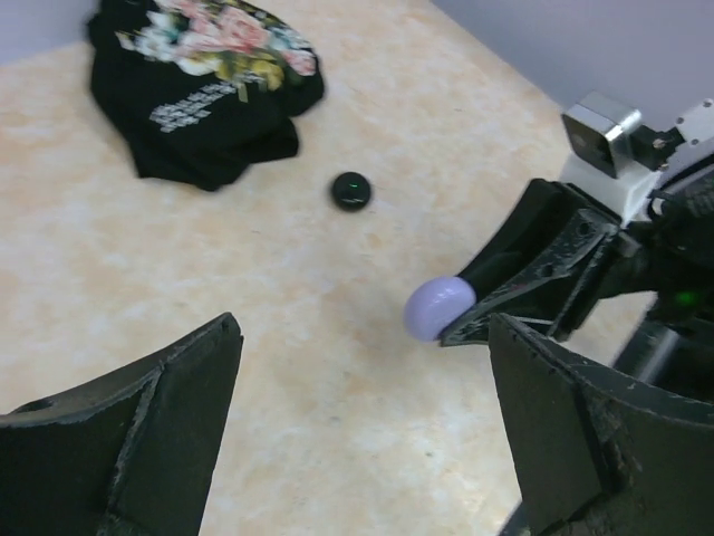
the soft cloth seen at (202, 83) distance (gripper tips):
393 mm
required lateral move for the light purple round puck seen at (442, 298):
right
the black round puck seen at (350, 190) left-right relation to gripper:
left
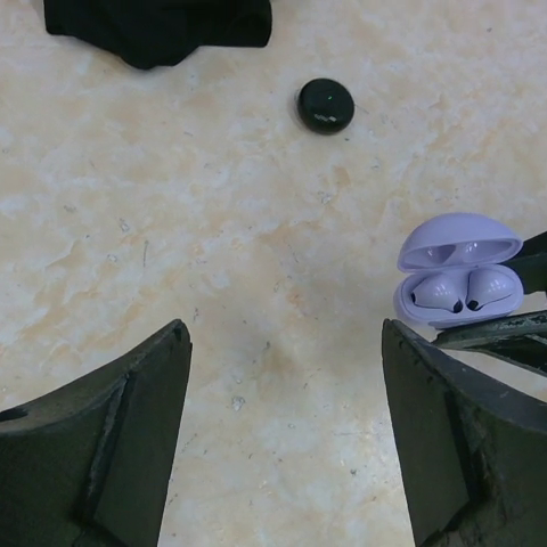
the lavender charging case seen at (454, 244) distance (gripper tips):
70 mm
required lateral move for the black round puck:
right
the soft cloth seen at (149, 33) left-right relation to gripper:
left
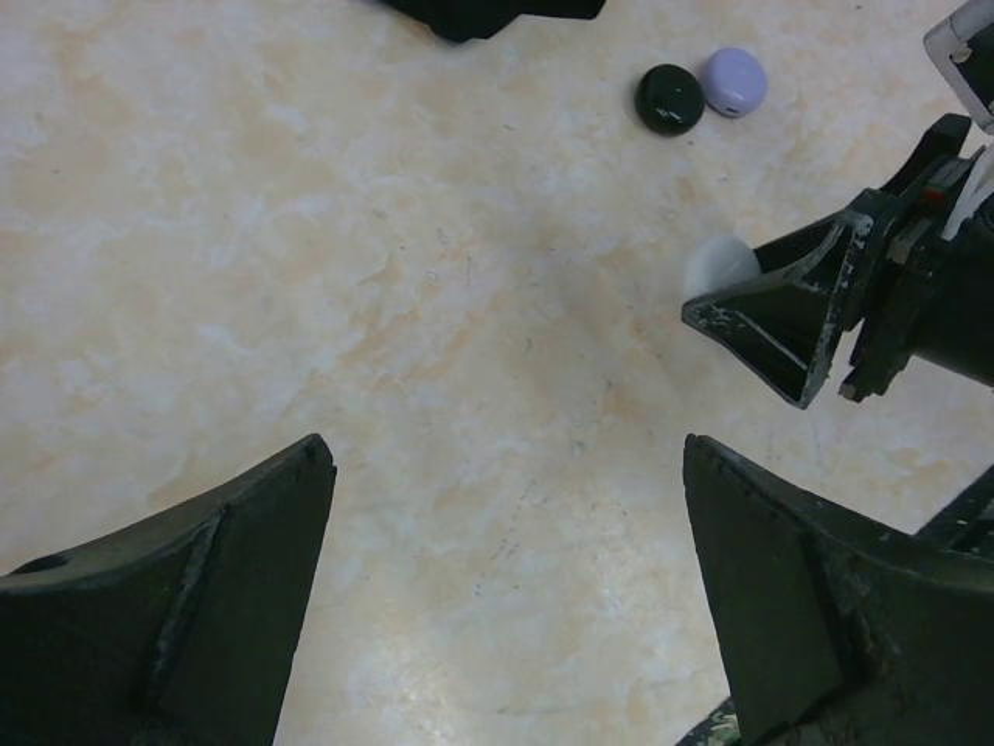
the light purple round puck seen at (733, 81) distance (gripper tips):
385 mm
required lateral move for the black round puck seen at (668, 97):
right
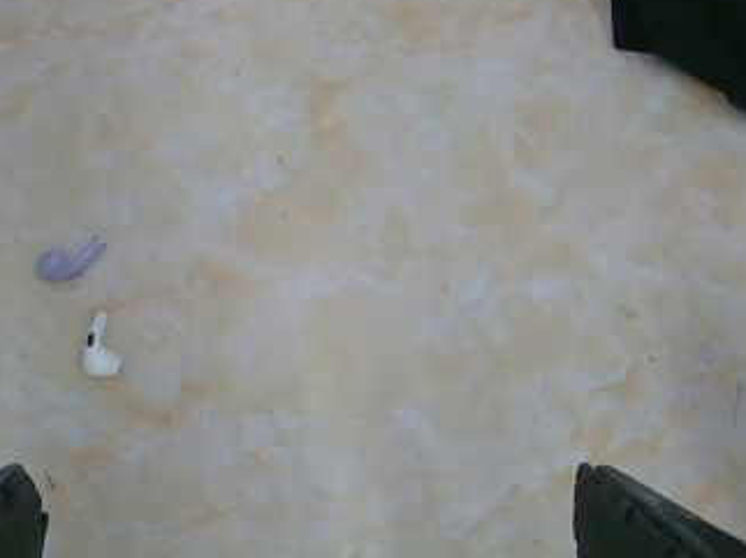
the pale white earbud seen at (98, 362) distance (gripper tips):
260 mm
